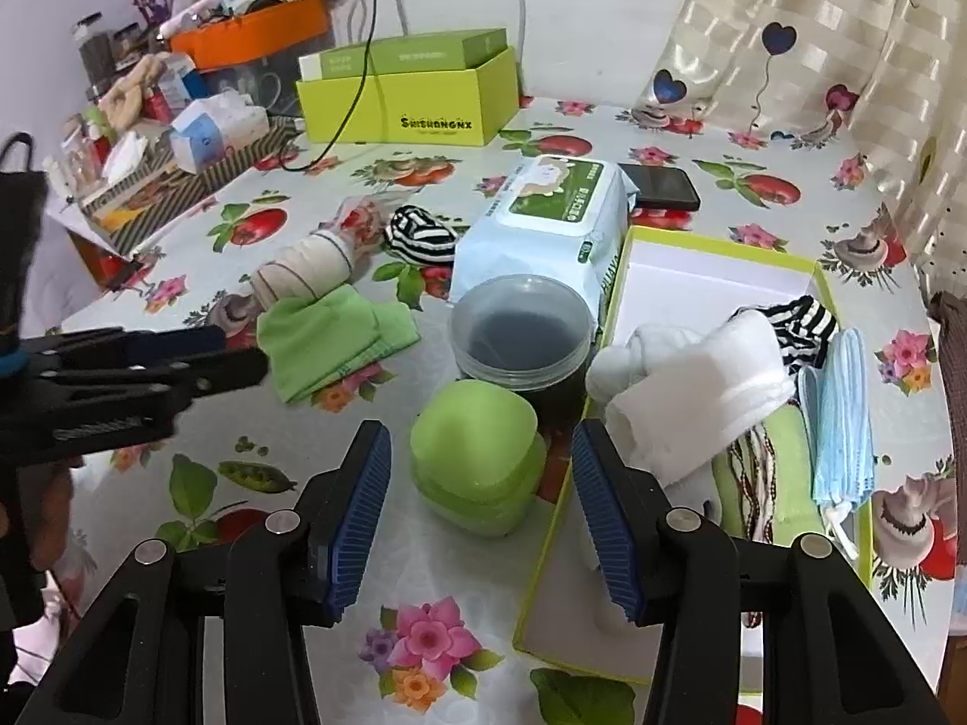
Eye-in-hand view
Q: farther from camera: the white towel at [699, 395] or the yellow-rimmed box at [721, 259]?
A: yellow-rimmed box
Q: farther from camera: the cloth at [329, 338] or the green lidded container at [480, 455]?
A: cloth
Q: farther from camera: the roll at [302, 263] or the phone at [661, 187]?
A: phone
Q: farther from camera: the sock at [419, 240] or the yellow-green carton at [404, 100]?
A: yellow-green carton
